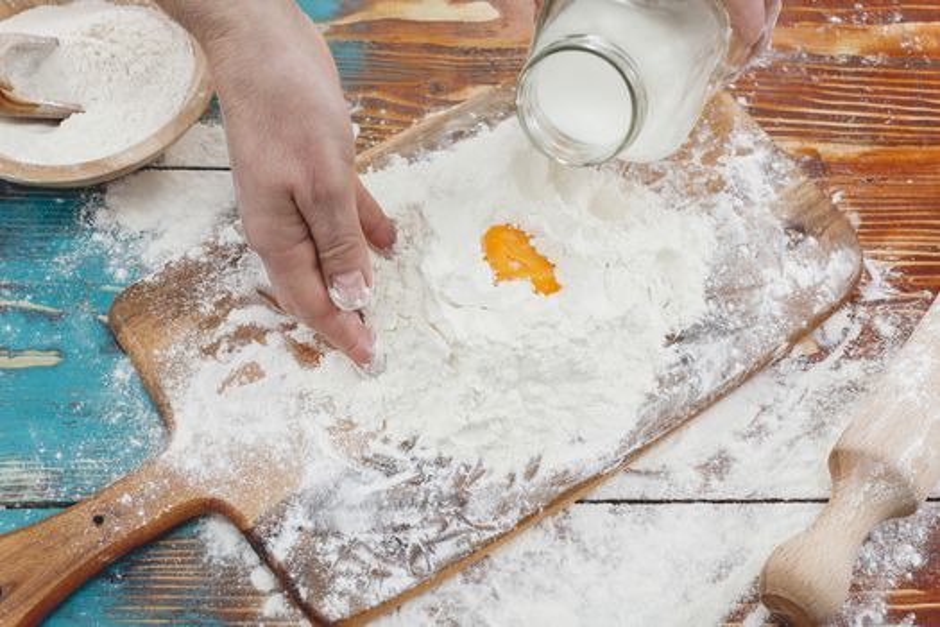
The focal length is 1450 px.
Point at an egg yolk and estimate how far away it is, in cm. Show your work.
Position in the image: (518, 258)
Endpoints: (484, 233), (559, 289)
Size in pixels = sqrt((559 - 484)^2 + (289 - 233)^2) = 94 px
True size: about 4.7 cm
Distance from the camera = focal length * true size / size in pixels = 1450 * 4.7 / 94 = 72.5 cm
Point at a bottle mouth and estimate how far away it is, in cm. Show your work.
Position in the image: (581, 101)
Endpoints: (534, 54), (629, 146)
Size in pixels = sqrt((629 - 534)^2 + (146 - 54)^2) = 132 px
True size: about 6.4 cm
Distance from the camera = focal length * true size / size in pixels = 1450 * 6.4 / 132 = 70.3 cm
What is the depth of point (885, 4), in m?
0.876
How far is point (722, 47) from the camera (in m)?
0.706
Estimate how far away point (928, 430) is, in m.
0.703
